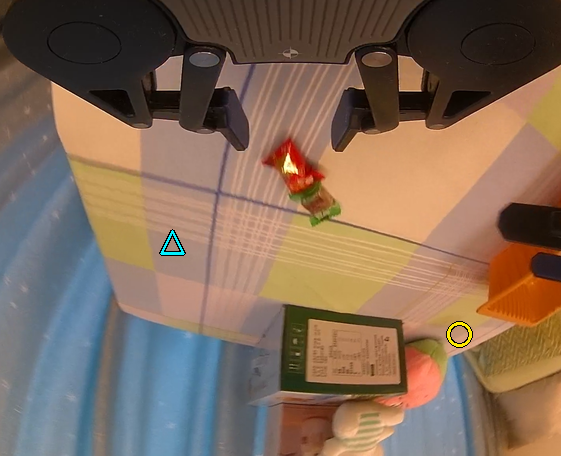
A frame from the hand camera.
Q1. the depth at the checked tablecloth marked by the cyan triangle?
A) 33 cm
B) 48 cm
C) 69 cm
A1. A

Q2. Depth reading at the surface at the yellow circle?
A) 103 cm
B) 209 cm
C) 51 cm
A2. C

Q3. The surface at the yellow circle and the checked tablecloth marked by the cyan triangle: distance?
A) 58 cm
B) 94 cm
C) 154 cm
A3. A

